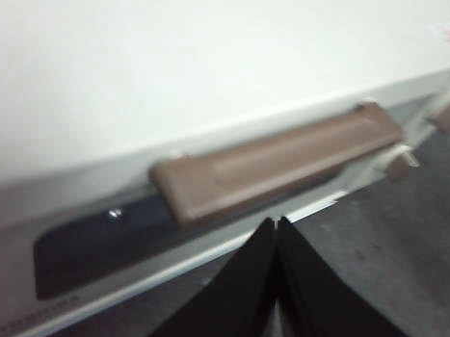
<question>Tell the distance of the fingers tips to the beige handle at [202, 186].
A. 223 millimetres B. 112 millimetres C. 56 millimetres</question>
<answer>C</answer>
